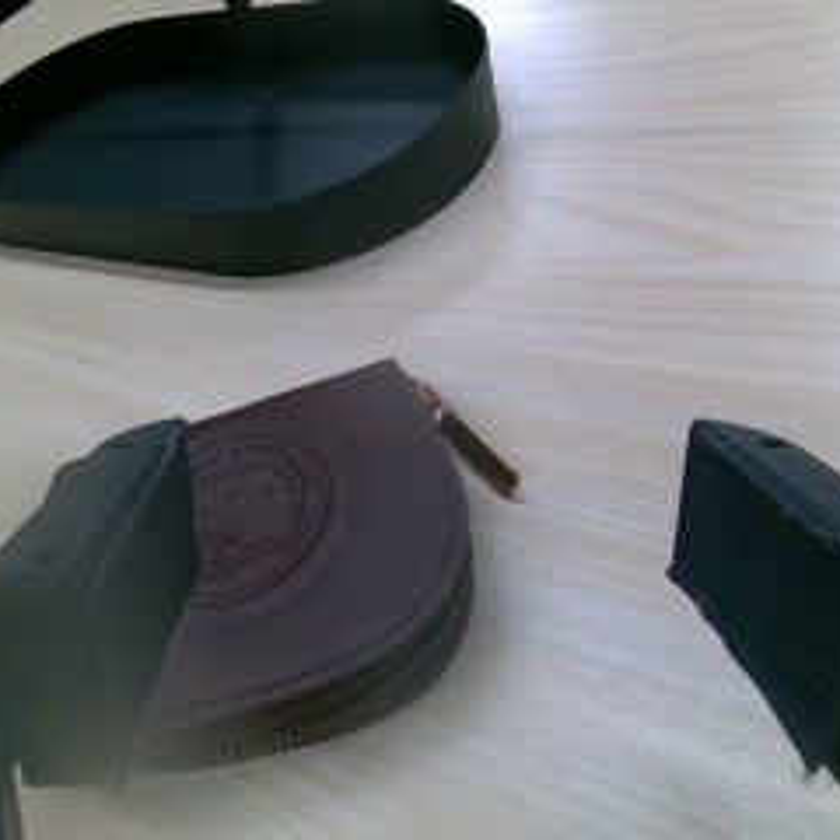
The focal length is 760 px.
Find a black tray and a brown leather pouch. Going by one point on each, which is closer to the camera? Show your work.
Black tray: pixel (239, 141), depth ≈ 35.1 cm
Brown leather pouch: pixel (327, 614), depth ≈ 15.5 cm
Depths: 15.5 < 35.1
Closer: brown leather pouch
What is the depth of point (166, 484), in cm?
8.8
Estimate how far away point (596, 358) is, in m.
0.21
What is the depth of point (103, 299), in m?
0.30
